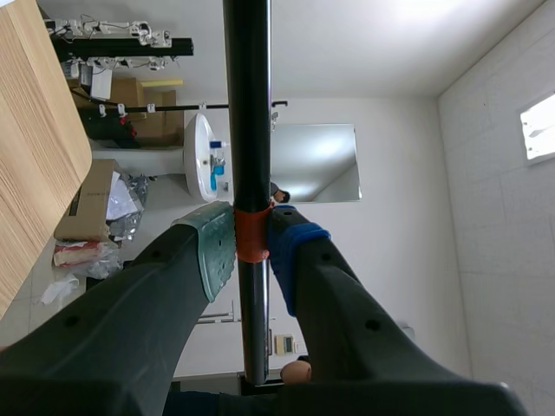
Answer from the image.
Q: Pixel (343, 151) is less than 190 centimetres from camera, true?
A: no
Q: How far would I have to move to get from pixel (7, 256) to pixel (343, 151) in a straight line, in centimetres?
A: 233.0
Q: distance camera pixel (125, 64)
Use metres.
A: 1.738
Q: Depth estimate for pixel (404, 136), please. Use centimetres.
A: 255.9
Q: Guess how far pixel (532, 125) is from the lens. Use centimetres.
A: 171.2
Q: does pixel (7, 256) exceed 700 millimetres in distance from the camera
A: no
